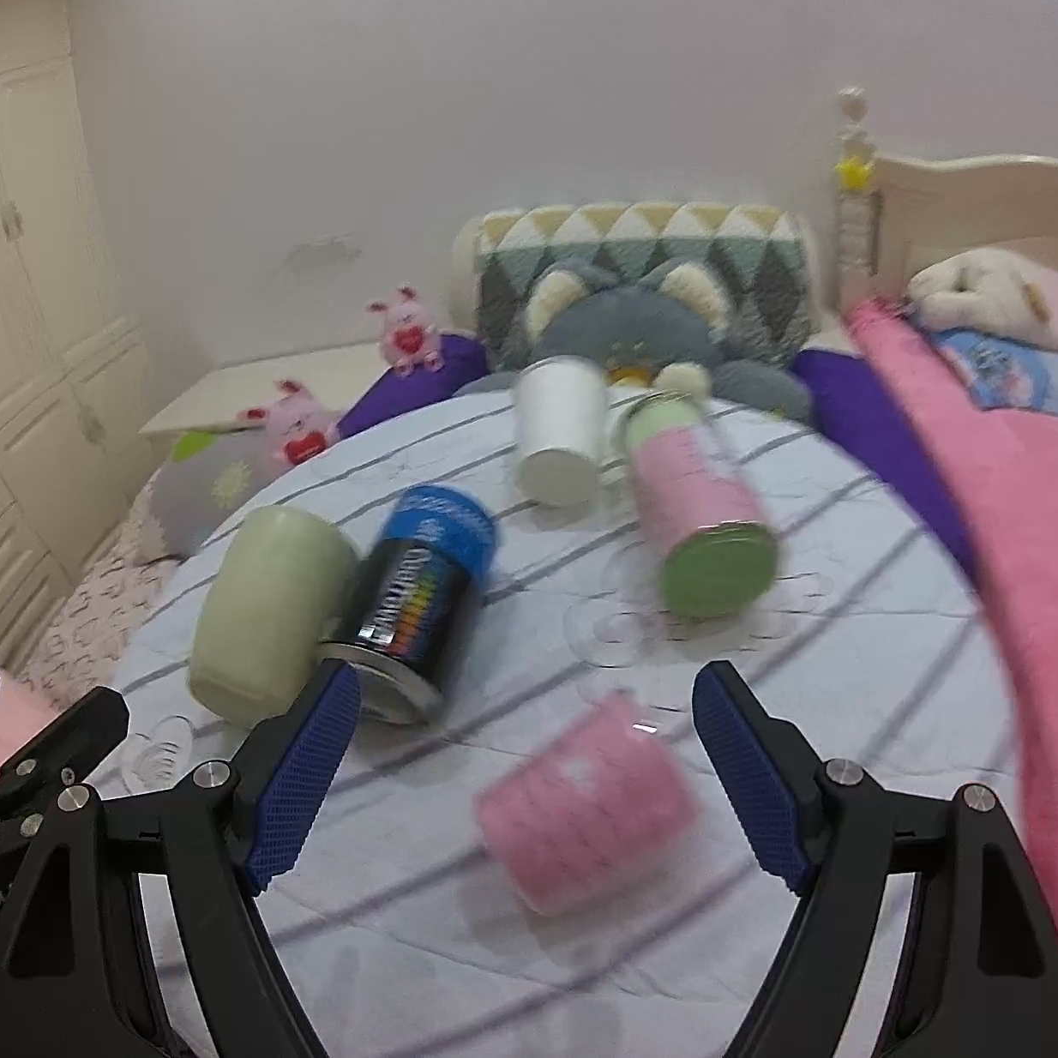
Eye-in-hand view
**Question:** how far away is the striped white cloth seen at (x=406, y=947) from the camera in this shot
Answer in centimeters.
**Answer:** The camera is 15.5 centimeters from the striped white cloth seen at (x=406, y=947).

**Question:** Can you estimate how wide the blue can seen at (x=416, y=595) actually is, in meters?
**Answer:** 0.058 meters, roughly.

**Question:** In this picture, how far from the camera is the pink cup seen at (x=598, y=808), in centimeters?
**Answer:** Somewhere near 14.6 centimeters.

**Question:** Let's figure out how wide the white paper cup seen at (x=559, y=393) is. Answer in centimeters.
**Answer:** I'd estimate 5.6 centimeters.

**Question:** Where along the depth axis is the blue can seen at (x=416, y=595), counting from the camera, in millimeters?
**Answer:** Close to 227 millimeters.

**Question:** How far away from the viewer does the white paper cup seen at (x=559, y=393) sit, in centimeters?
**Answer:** Roughly 34.0 centimeters.

